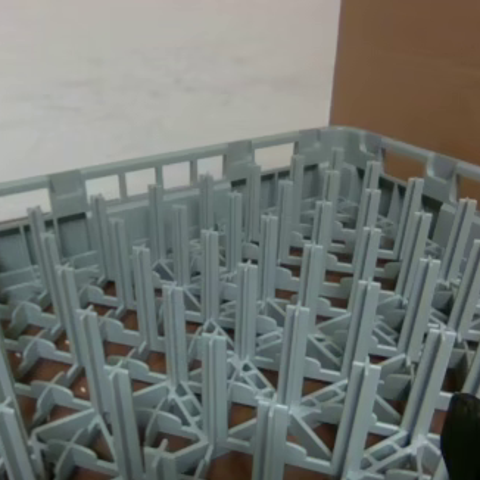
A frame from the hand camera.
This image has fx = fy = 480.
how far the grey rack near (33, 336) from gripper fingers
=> Approx. 318 mm.
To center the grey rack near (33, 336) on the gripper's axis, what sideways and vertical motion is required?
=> Left 136 mm, down 141 mm.
